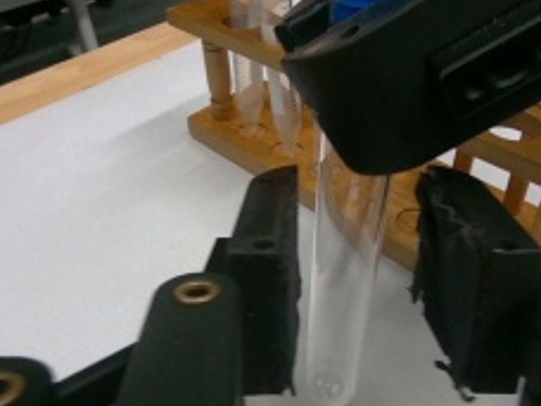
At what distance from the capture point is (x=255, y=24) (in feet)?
0.85

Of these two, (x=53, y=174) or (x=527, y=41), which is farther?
(x=53, y=174)

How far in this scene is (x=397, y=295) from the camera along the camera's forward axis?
236 mm

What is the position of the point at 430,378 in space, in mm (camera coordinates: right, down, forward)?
(65, 71, 205)

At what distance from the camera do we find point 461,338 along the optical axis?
0.08 m

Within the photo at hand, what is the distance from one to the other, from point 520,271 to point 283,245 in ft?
0.11

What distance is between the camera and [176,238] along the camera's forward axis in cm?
27.6

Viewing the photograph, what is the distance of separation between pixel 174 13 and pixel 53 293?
15.8 cm

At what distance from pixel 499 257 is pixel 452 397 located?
15.3cm

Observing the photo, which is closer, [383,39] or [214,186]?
[383,39]

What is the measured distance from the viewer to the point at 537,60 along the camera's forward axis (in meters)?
0.07

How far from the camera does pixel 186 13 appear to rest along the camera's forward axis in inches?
11.15

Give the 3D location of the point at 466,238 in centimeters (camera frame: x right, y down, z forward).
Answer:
(2.9, 0.5, 7.5)

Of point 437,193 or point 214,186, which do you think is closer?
point 437,193

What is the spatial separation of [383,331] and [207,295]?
16.8 centimetres

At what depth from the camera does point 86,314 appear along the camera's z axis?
24.3 cm

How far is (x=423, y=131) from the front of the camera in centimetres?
7.9

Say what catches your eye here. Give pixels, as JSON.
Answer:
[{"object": "upright tube", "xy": [340, 274]}]
